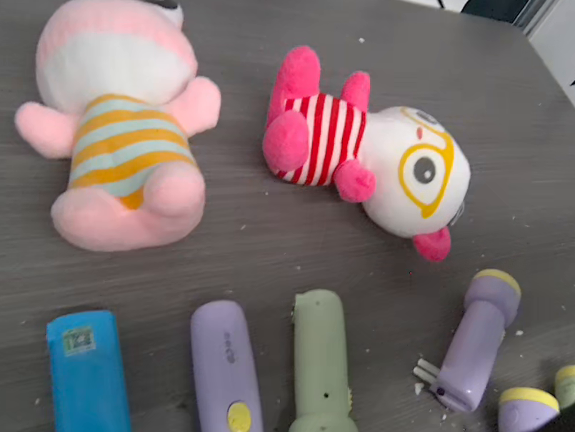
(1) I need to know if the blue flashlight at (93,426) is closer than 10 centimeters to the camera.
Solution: nope
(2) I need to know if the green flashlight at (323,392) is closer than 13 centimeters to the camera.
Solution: nope
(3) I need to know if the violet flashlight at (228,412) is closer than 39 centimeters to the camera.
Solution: yep
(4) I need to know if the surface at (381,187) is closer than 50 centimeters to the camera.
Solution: yep
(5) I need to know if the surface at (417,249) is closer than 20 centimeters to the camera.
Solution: nope
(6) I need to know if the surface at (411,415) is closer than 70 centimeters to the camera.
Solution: yep
